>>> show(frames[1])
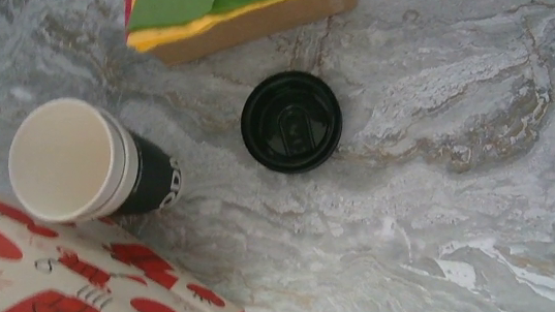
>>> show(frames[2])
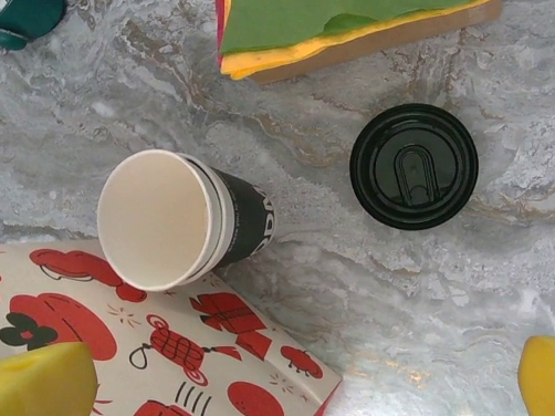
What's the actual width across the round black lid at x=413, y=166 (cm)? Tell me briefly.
About 8.9cm.

